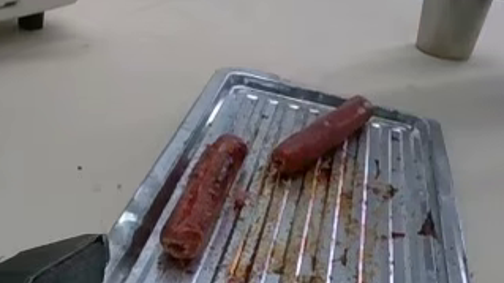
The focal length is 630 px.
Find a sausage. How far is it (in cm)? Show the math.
Pixel: (187, 231)
Edge pixels: (185, 187), (222, 206)
Size in pixels = √((222 − 185)² + (206 − 187)²) = 42 px
True size ≈ 1.8 cm
Distance = focal length × true size / size in pixels = 630 × 1.8 / 42 = 27.0 cm
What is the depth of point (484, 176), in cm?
34.2
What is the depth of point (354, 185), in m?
0.32
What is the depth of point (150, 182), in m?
0.28
